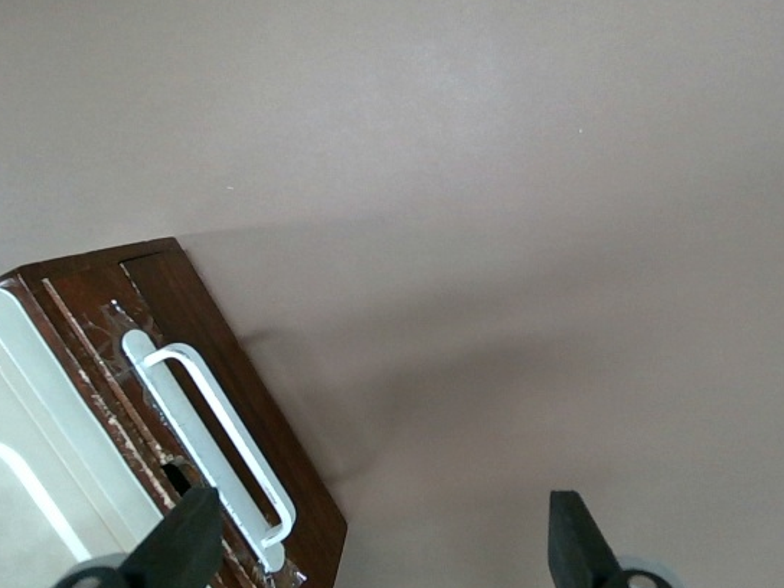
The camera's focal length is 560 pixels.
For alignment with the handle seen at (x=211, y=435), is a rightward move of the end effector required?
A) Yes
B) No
B) No

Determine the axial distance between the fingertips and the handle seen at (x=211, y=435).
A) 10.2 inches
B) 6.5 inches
A) 10.2 inches

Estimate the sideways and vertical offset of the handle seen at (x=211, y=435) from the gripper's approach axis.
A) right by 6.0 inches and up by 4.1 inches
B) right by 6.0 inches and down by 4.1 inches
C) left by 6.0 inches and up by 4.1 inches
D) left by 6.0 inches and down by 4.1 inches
D) left by 6.0 inches and down by 4.1 inches

